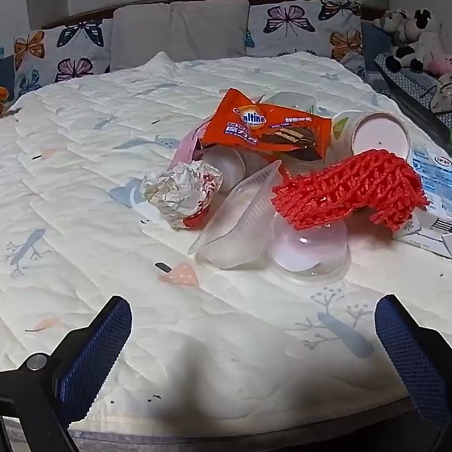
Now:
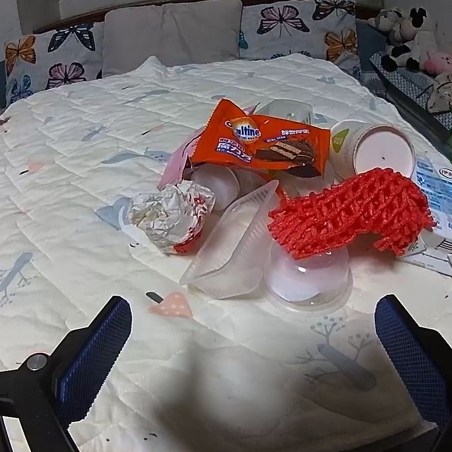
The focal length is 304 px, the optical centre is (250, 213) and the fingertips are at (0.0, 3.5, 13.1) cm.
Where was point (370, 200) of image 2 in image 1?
[366, 176]
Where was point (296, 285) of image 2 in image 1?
[298, 256]
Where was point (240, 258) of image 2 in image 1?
[245, 226]
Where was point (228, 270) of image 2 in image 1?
[234, 236]
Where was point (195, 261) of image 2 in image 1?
[202, 234]
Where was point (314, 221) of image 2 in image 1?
[314, 196]
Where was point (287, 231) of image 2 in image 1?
[289, 205]
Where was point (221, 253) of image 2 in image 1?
[227, 227]
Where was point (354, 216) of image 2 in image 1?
[351, 191]
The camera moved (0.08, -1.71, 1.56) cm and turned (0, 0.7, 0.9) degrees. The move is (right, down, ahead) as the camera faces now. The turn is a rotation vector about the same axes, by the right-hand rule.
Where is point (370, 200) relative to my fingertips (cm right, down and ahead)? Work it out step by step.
In image 1: (366, 176)
Lens distortion: small
With the camera's turn undone = (366, 176) rotated by (0, -0.7, -0.9) degrees = (361, 174)
Disparity in y = 174 − 200 = -26 px
Pixels from centre = 174 − 213 = -39 px
Depth = (focal length × move down − pixels from centre × move ahead) ÷ disparity = (304 × (-1.71) − (-39) × 1.56) ÷ (-26) = (-519.84 − (-60.84)) ÷ (-26) = -459 ÷ (-26) = 17.7 cm
Right of the camera ≈ 7.4 cm
Down from the camera ≈ -0.8 cm
Offset = (right, down, depth) − fingertips = (7.4, -0.8, 17.7) − (0.0, 3.5, 13.1) = (7.4, -4.3, 4.6) cm
Between the fingers? no
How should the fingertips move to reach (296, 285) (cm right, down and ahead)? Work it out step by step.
In image 1: (298, 256)
Lens distortion: small
With the camera's turn undone = (298, 256) rotated by (0, -0.7, -0.9) degrees = (295, 255)
Disparity in y = 255 − 285 = -30 px
Pixels from centre = 255 − 213 = 42 px
Depth = (focal length × move down − pixels from centre × move ahead) ÷ disparity = (304 × (-1.71) − 42 × 1.56) ÷ (-30) = (-519.84 − 65.52) ÷ (-30) = -585.36 ÷ (-30) = 19.5 cm
Right of the camera ≈ 3.1 cm
Down from the camera ≈ 4.7 cm
Offset = (right, down, depth) − fingertips = (3.1, 4.7, 19.5) − (0.0, 3.5, 13.1) = (3.1, 1.2, 6.4) cm
Between the fingers? no
